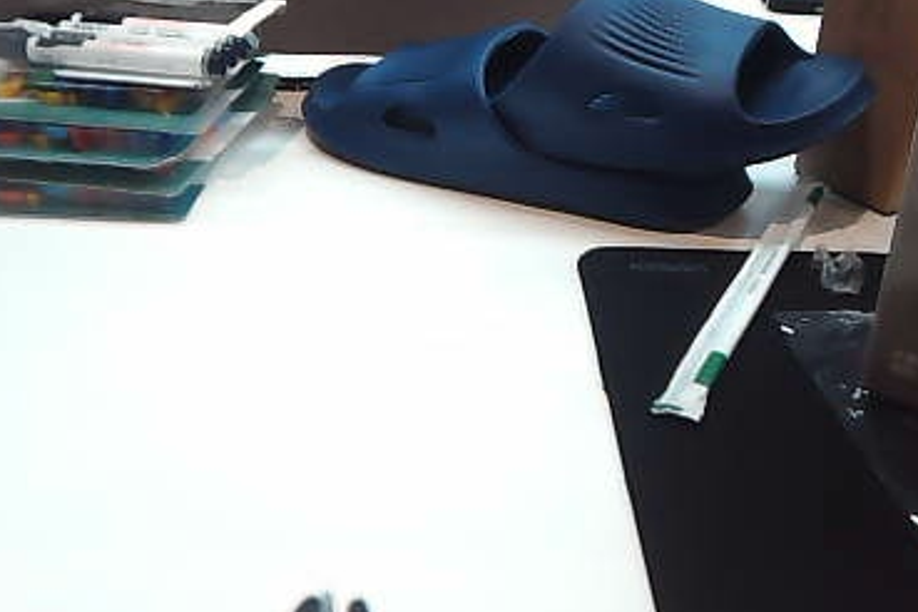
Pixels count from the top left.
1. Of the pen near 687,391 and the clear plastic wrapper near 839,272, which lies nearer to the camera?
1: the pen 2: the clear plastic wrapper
1
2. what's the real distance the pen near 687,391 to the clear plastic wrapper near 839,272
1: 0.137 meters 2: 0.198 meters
1
